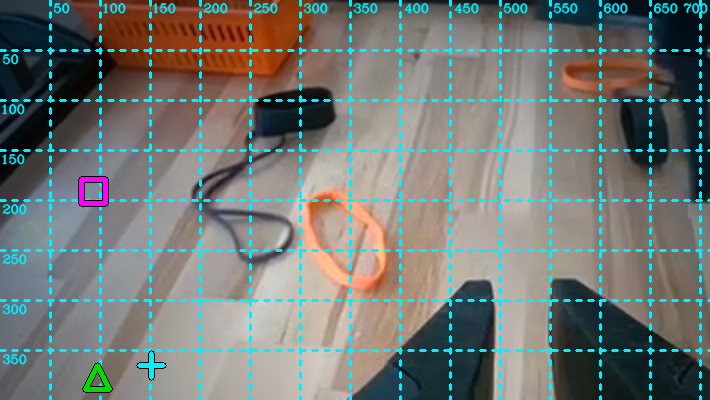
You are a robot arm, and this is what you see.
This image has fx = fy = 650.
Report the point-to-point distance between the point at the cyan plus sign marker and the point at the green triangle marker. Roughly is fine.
My estimate is 2 cm.
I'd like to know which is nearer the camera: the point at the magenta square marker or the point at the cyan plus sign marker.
The point at the cyan plus sign marker is nearer.
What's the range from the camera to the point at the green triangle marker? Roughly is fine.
The point at the green triangle marker sits about 31 cm away.
